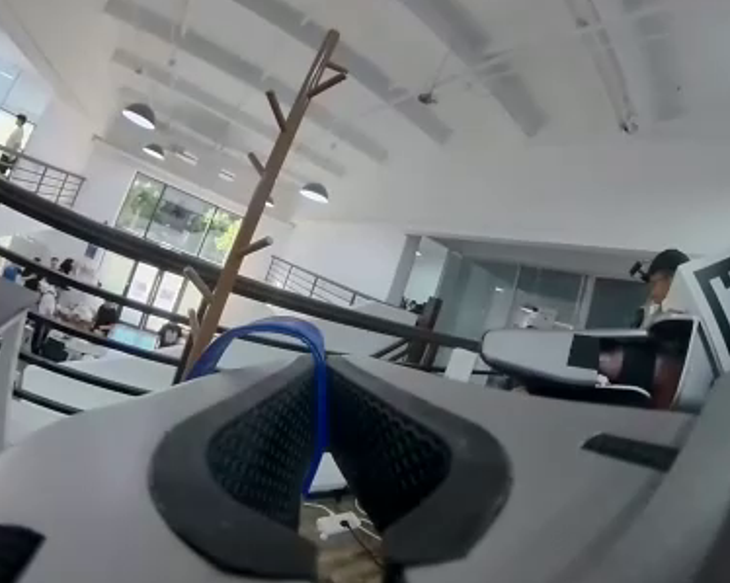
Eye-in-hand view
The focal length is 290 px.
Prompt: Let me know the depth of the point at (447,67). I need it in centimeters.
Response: 268.5 cm

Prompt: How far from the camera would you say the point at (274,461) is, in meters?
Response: 0.088 m

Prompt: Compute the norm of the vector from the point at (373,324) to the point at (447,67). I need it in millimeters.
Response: 3006 mm

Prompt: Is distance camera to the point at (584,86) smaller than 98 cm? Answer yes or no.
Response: no

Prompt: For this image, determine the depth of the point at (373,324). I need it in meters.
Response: 1.637 m

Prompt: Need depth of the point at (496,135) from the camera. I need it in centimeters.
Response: 360.8 cm

